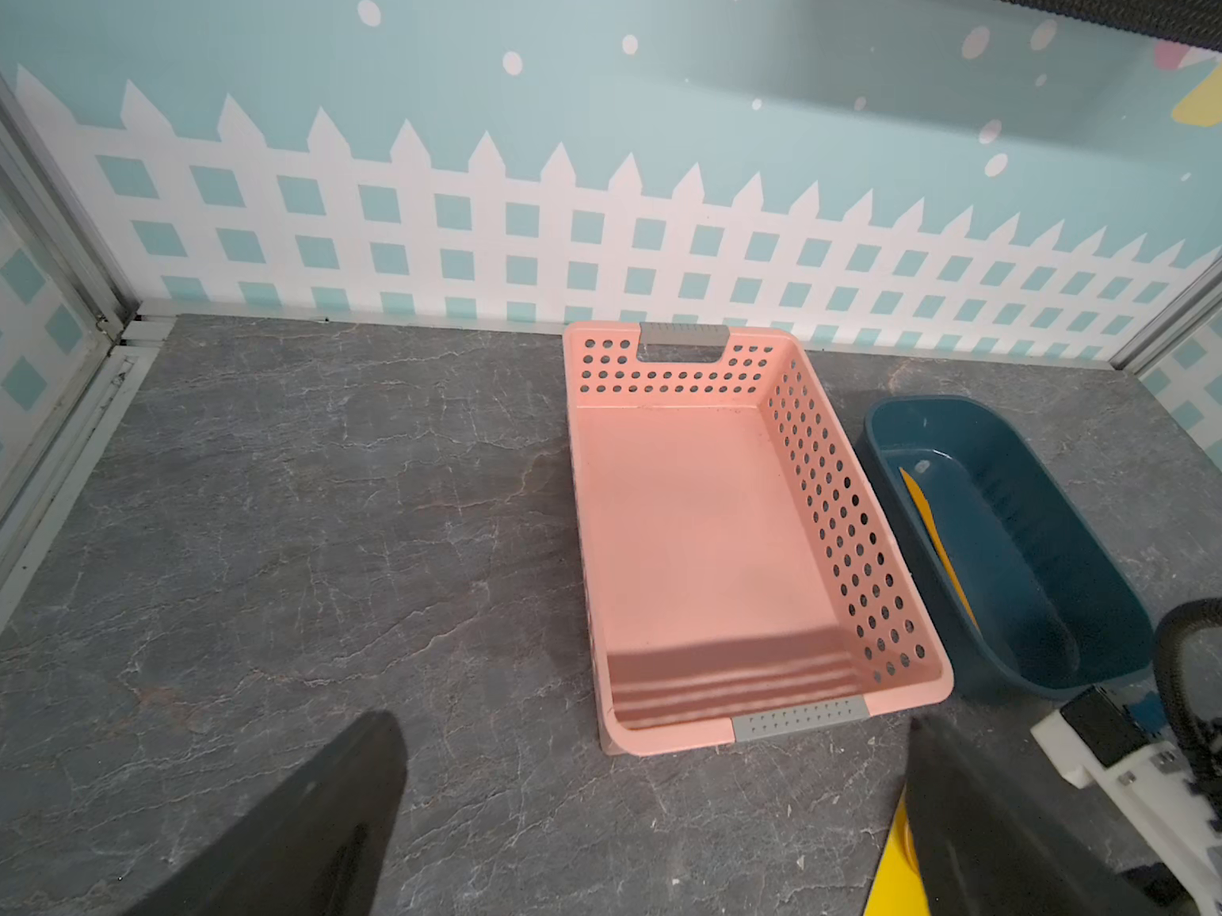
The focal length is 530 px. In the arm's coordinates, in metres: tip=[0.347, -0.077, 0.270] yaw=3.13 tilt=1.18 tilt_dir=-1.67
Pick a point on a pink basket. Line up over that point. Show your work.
Pink basket: at (759, 623)
Where the gripper would land: (553, 874)
Gap right in the image ≈ 0.136 m
Gap up in the image ≈ 0.140 m
Image right, in the arm's axes = (cos(yaw), sin(yaw)) = (cos(3.13), sin(3.13)) = (-1.000, 0.012)
Image up, in the arm's axes = (-sin(yaw), cos(yaw)) = (-0.012, -1.000)
Move = gap right × image right + gap up × image up = 0.136 × (-1.000, 0.012) + 0.140 × (-0.012, -1.000) = (-0.138, -0.138) m
Goal = tip + move = (0.347, -0.077) + (-0.138, -0.138) = (0.209, -0.215) m
Distance to move = √((-0.138)² + (-0.138)²) = 0.195 m
Lined up to begin with (within 0.02 m)? 0.195 ≥ 0.02, so no
